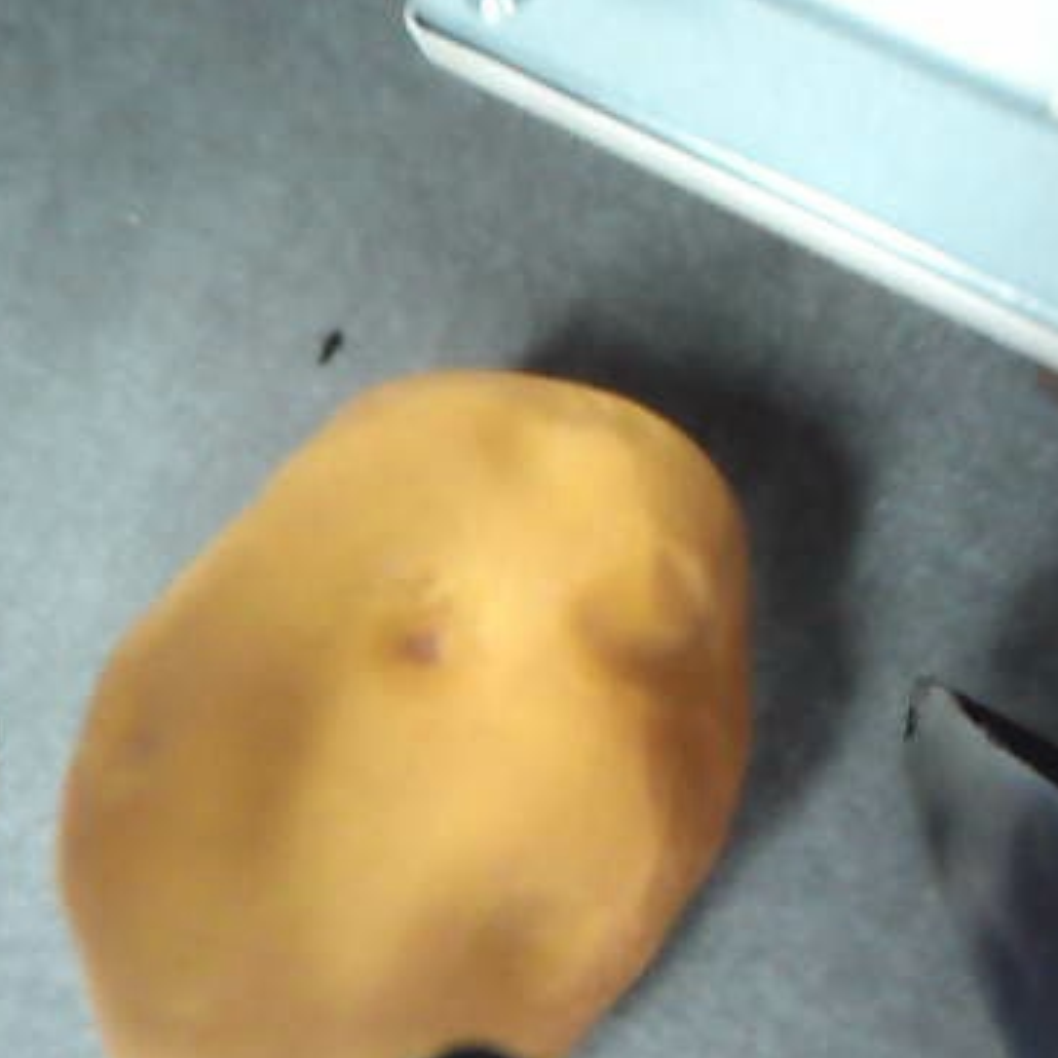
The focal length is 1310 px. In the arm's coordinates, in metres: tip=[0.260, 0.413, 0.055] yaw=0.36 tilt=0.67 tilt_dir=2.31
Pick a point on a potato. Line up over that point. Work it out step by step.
Potato: at (407, 775)
Going straight down, the gripper lands at: (452, 712)
Gap right in the picture ~ 0.002 m
Gap up in the picture ~ -0.007 m
Picture right, in the arm's axes = (cos(yaw), sin(yaw)) = (cos(0.36), sin(0.36)) = (0.936, 0.352)
Picture up, in the arm's axes = (-sin(yaw), cos(yaw)) = (-0.352, 0.936)
Move = gap right * picture right + gap up * picture up = 0.002 * (0.936, 0.352) + (-0.007) * (-0.352, 0.936) = (0.004, -0.006) m
Goal = tip + move = (0.260, 0.413) + (0.004, -0.006) = (0.264, 0.407) m
Length of the move = sqrt(0.004**2 + (-0.006)**2) = 0.007 m
Lined up before moving (within 0.02 m)? 0.007 < 0.02, so yes
